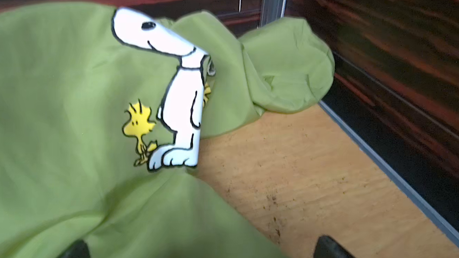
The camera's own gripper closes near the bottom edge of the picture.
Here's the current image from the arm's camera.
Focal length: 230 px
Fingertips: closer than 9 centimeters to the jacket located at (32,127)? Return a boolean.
false
